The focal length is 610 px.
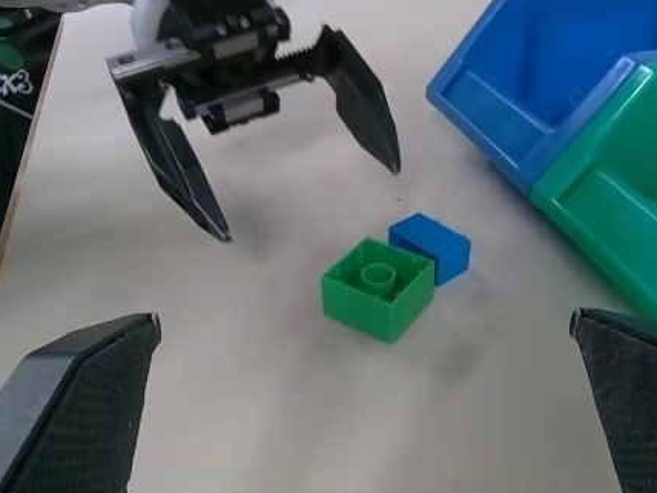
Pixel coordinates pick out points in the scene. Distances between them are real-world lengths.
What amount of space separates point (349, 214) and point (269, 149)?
79 millimetres

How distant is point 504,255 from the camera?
259mm

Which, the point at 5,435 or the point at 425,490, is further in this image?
the point at 425,490

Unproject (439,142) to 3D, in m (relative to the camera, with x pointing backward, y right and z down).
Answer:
(-0.341, 0.062, -0.058)

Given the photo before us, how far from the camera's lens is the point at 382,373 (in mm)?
213

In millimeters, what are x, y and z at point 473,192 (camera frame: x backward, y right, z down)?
(-300, 71, -26)

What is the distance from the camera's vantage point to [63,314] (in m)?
0.25

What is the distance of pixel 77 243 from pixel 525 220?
20.9 centimetres

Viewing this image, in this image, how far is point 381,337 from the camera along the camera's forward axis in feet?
0.73

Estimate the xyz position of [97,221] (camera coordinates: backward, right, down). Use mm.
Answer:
(-300, -113, -12)

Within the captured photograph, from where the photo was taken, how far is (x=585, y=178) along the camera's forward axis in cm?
23.0

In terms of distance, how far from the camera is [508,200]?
0.29 metres

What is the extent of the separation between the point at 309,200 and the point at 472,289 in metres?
0.10

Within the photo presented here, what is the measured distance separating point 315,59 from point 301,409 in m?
0.16

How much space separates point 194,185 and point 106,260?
0.07m

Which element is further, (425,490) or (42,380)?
(425,490)

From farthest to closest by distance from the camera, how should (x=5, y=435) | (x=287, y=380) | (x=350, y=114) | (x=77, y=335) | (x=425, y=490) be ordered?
(x=350, y=114) → (x=287, y=380) → (x=425, y=490) → (x=77, y=335) → (x=5, y=435)

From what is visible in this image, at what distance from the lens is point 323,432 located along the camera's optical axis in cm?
19.4

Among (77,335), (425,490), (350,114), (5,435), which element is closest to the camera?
(5,435)

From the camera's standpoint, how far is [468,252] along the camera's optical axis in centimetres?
24.6

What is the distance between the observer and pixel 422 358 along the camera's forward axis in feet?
0.71

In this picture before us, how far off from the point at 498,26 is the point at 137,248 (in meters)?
0.21

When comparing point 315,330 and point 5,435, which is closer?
point 5,435
